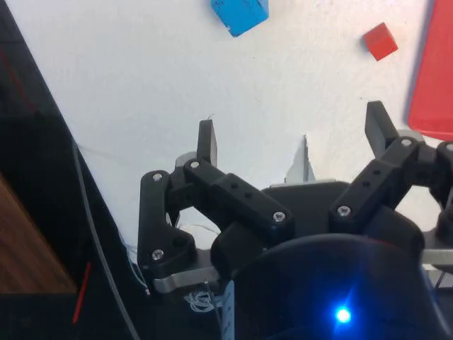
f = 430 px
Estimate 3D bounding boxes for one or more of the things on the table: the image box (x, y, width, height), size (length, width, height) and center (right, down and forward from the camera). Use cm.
1. red cube: [364, 23, 34, 38], [3.0, 2.7, 3.0], [19.5, -16.3, 55.3] cm

